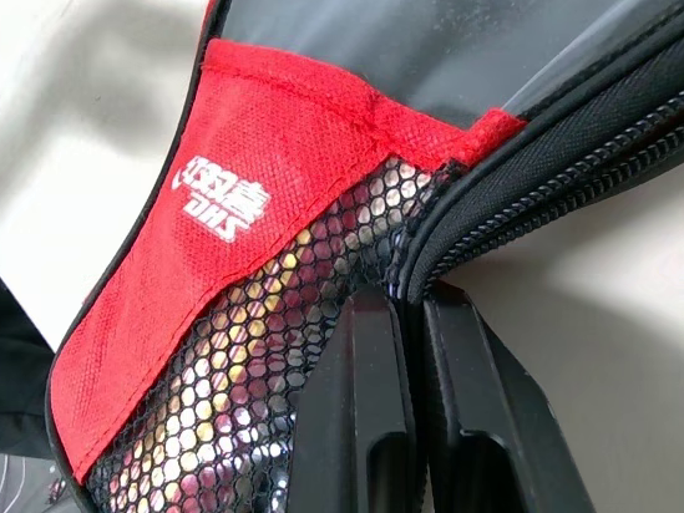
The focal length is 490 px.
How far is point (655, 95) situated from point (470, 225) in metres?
0.031

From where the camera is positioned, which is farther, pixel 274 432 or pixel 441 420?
pixel 274 432

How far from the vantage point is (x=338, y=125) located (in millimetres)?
102

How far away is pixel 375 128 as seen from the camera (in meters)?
0.099

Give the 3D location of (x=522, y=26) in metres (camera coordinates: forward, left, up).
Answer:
(0.095, -0.035, 0.045)

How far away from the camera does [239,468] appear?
9.4cm

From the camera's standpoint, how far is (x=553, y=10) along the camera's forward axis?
0.091m

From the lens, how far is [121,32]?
0.827 ft

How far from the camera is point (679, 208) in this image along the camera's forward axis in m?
0.085

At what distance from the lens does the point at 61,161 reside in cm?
25.1

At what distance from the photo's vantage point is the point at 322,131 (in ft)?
0.336

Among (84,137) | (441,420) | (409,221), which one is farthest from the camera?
(84,137)

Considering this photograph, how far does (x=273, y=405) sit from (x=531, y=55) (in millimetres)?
85

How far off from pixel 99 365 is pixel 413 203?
0.096 meters

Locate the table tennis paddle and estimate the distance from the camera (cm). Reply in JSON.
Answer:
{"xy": [256, 367], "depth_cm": 10.1}

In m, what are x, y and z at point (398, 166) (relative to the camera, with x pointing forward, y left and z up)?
(0.095, -0.011, 0.018)

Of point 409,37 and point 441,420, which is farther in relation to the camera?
point 409,37

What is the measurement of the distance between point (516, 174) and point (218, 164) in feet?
0.241
